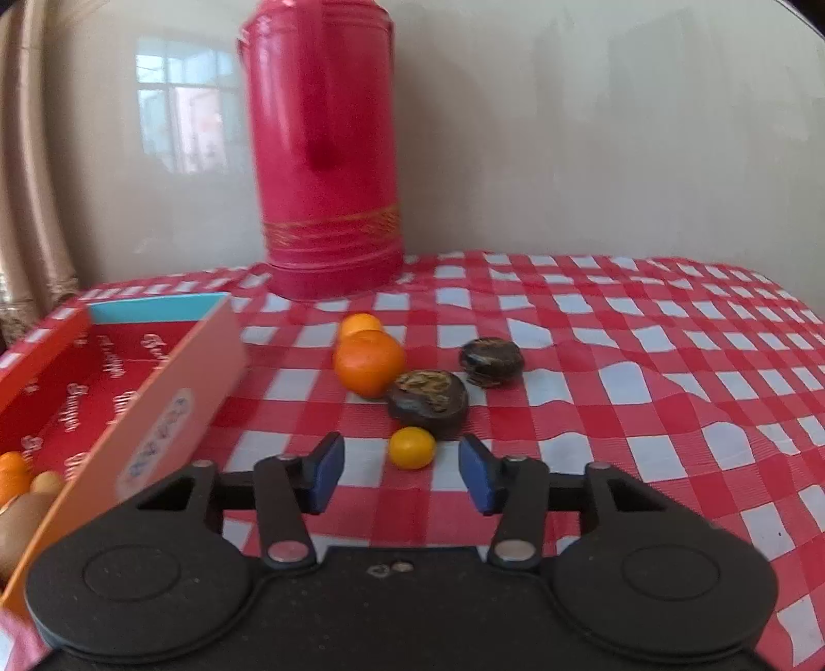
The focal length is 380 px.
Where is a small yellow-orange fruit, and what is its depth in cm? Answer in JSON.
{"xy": [412, 448], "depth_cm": 17.6}
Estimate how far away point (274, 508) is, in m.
0.069
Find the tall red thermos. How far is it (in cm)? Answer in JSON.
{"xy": [324, 154], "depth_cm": 28.6}
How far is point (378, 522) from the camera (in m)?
0.157
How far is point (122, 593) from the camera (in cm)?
3.7
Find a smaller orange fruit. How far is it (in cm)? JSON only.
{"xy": [360, 324], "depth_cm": 25.2}
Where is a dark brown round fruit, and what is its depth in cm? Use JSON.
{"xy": [427, 400], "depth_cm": 19.1}
